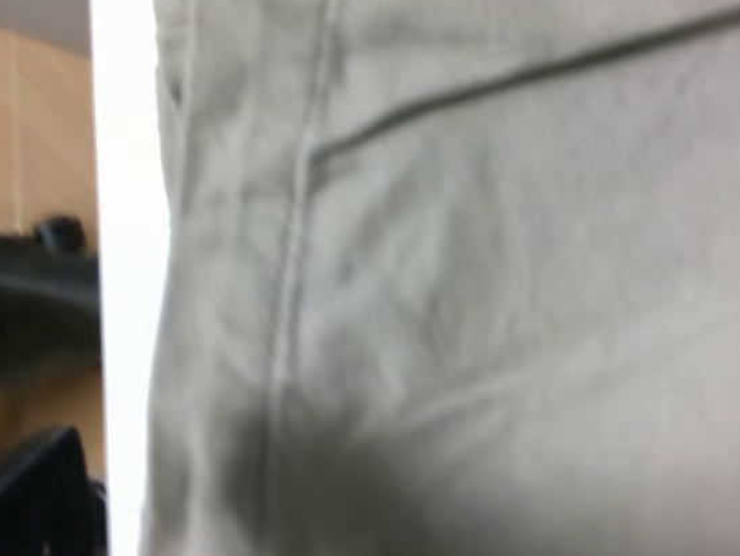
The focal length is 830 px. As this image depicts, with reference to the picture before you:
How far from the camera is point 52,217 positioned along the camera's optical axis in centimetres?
106.3

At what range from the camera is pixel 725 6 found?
0.486ft

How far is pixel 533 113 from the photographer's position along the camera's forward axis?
161 millimetres

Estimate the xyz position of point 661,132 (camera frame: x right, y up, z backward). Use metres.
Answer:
(0.054, 0.027, -0.153)

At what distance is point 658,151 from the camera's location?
15.3 cm

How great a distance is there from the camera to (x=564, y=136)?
0.159 meters

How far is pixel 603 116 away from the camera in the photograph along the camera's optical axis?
15.7 cm

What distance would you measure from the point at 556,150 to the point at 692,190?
0.026m

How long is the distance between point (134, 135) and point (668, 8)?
0.468 feet

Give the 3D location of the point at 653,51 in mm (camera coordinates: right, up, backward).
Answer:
(53, 42, -153)

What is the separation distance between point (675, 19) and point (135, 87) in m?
0.143

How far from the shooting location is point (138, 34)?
8.98 inches

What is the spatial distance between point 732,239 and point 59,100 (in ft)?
3.528

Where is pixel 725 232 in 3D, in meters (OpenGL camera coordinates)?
(0.065, 0.008, -0.151)

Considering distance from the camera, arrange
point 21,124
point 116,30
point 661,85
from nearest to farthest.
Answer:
point 661,85
point 116,30
point 21,124

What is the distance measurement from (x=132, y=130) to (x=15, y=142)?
0.985 metres

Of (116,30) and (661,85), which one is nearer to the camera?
(661,85)

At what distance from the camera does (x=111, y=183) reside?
0.758 ft

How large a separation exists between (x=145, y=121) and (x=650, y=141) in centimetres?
13.6

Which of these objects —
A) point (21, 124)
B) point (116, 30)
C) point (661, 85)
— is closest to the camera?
point (661, 85)

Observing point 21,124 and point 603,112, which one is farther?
point 21,124

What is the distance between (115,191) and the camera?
9.09 inches
